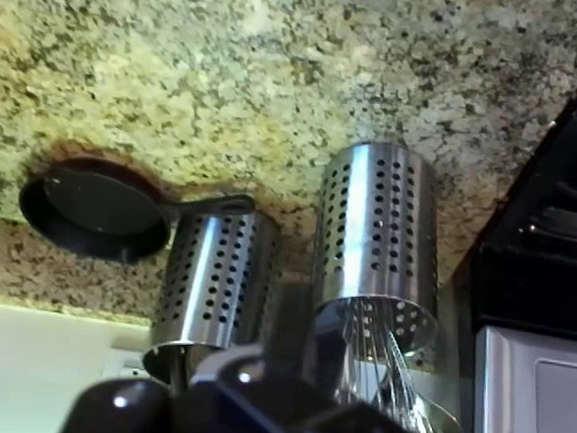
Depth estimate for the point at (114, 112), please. Approx. 68.9 cm
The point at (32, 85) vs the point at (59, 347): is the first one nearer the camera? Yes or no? Yes
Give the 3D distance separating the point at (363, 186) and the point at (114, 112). Approx. 24.9 cm
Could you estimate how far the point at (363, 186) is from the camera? Approx. 64.4 cm
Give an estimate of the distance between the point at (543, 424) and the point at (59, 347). Approx. 52.3 cm
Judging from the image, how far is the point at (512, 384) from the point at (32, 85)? Approx. 54.3 cm
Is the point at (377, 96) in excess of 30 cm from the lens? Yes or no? Yes
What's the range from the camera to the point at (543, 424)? Approx. 64.9 cm
